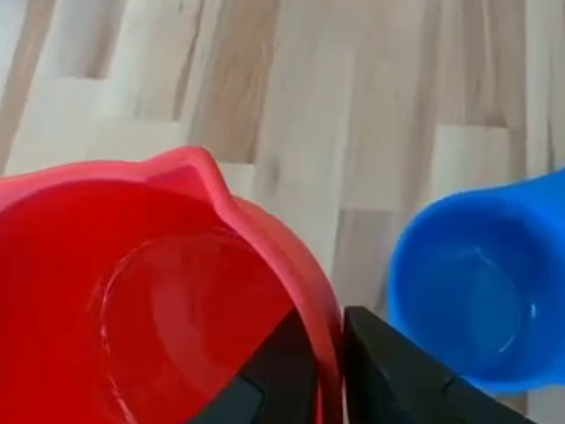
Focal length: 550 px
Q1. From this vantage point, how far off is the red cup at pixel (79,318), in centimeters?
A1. It's 12.4 centimeters away.

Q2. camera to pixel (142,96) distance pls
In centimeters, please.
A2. Approximately 29.9 centimeters.

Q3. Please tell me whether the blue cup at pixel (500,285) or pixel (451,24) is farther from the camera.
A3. Pixel (451,24) is the more distant one.

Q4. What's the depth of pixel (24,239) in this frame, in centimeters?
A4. 10.9 centimeters.

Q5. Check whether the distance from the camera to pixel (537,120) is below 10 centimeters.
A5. no

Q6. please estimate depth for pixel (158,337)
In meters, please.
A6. About 0.125 meters from the camera.

